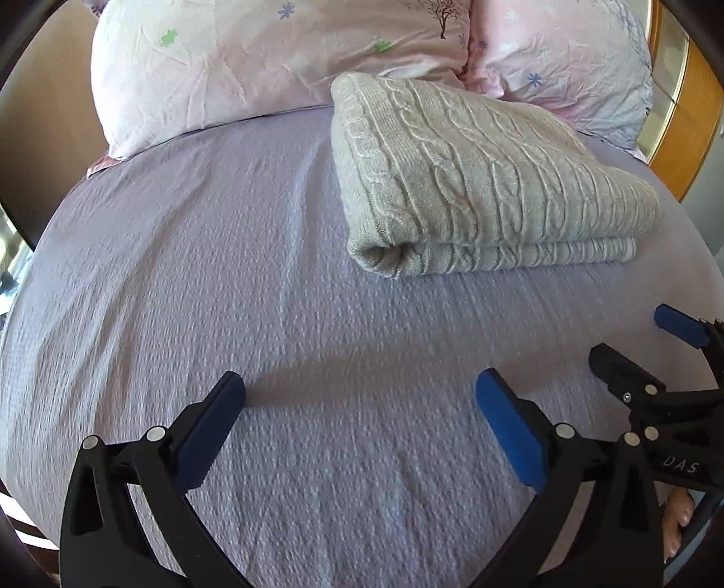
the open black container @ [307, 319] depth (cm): Not in frame
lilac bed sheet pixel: [226, 281]
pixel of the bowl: Not visible
